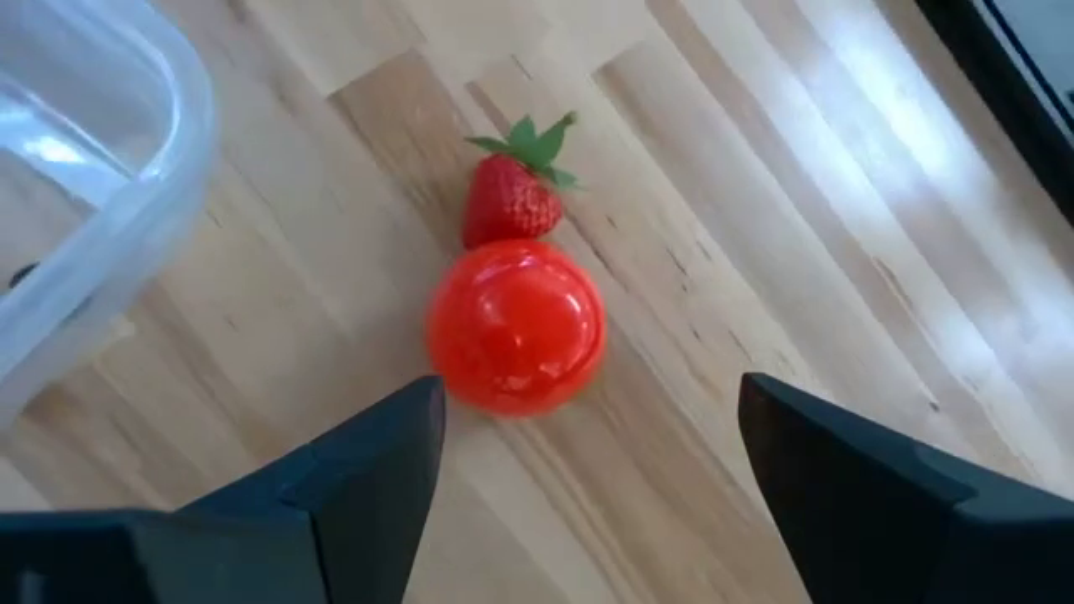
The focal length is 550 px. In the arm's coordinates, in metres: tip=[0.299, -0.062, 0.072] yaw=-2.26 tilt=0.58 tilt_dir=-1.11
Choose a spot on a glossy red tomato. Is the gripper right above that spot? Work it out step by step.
Glossy red tomato: pixel (516, 311)
Going straight down, the gripper lands at: (541, 395)
Offset right in the image ≈ -0.009 m
Offset up in the image ≈ 0.024 m
Image right, in the arm's axes = (cos(yaw), sin(yaw)) = (cos(-2.26), sin(-2.26)) = (-0.636, -0.772)
Image up, in the arm's axes = (-sin(yaw), cos(yaw)) = (0.772, -0.636)
Move = offset right * image right + offset up * image up = -0.009 * (-0.636, -0.772) + 0.024 * (0.772, -0.636) = (0.024, -0.008) m
New position = tip + move = (0.299, -0.062) + (0.024, -0.008) = (0.323, -0.070) m
Distance to move = sqrt(0.024^2 + (-0.008)^2) = 0.025 m
Lined up (within 0.02 m)? 0.025 >= 0.02, so no
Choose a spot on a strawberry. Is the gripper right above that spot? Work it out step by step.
Strawberry: pixel (516, 185)
Going straight down, the gripper lands at: (541, 395)
Offset right in the image ≈ -0.007 m
Offset up in the image ≈ 0.065 m
Image right, in the arm's axes = (cos(yaw), sin(yaw)) = (cos(-2.26), sin(-2.26)) = (-0.636, -0.772)
Image up, in the arm's axes = (-sin(yaw), cos(yaw)) = (0.772, -0.636)
Move = offset right * image right + offset up * image up = -0.007 * (-0.636, -0.772) + 0.065 * (0.772, -0.636) = (0.055, -0.036) m
New position = tip + move = (0.299, -0.062) + (0.055, -0.036) = (0.354, -0.098) m
Distance to move = sqrt(0.055^2 + (-0.036)^2) = 0.066 m
Lined up (within 0.02 m)? 0.066 >= 0.02, so no
